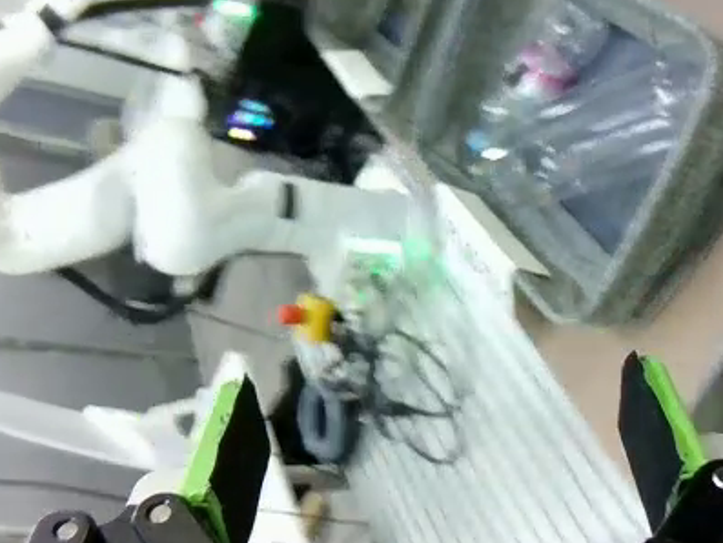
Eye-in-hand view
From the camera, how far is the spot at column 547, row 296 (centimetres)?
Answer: 48.1
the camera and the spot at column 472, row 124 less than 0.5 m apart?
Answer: nope
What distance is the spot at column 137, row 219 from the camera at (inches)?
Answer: 33.3
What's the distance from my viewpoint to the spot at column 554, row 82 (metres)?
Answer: 0.535
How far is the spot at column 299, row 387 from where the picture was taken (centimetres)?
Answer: 143.8
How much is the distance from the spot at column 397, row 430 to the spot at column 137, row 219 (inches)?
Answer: 18.7
